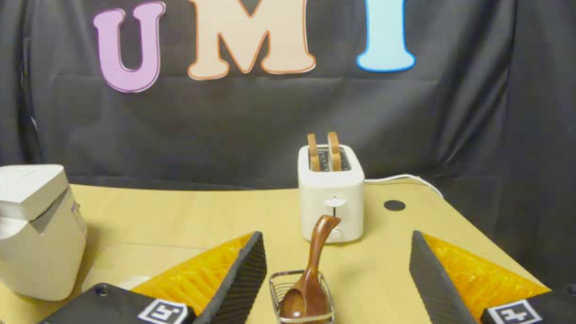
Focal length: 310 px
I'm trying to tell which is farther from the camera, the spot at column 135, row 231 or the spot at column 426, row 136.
spot at column 426, row 136
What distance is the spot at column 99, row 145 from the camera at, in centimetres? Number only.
88.5
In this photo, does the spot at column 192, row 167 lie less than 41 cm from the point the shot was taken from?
nope
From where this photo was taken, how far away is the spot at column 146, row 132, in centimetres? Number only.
87.2
